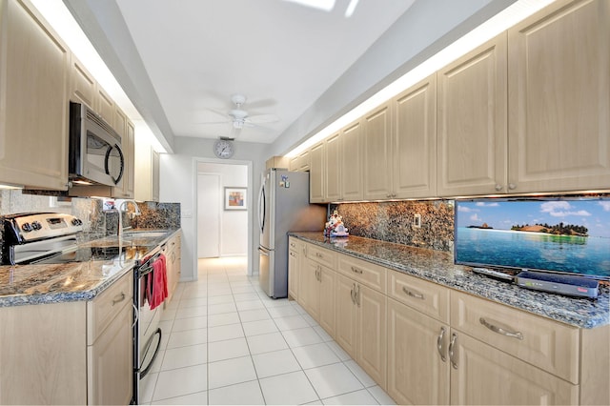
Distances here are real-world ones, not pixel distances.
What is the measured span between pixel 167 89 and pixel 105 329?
8.03 feet

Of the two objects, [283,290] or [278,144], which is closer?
[283,290]

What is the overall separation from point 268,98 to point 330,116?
792mm

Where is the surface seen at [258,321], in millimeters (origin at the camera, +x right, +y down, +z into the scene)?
(-505, 1297, 3000)

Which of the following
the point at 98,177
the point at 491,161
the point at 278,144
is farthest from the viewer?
the point at 278,144

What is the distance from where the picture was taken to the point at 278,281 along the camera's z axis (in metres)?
3.76

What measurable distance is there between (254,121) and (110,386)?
3.26 metres

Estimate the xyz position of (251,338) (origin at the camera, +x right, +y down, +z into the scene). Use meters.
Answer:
(-0.51, 1.29, 2.60)

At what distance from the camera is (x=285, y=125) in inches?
160

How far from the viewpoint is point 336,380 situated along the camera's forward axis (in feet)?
6.49

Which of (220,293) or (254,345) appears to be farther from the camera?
(220,293)

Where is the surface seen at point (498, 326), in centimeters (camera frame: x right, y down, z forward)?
(77, 49, 109)

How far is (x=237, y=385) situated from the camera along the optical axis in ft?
6.29

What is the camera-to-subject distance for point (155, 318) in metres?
2.49

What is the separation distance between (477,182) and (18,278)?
7.55 feet

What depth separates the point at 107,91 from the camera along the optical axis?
2.12 meters

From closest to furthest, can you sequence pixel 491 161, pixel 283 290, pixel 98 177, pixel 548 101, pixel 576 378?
1. pixel 576 378
2. pixel 548 101
3. pixel 491 161
4. pixel 98 177
5. pixel 283 290

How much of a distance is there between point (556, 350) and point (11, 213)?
2.68 meters

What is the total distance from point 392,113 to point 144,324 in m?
2.48

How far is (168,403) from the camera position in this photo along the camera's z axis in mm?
1729

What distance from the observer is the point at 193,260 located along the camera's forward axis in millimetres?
4680

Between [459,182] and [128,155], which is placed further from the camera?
[128,155]

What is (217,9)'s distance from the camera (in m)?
1.72
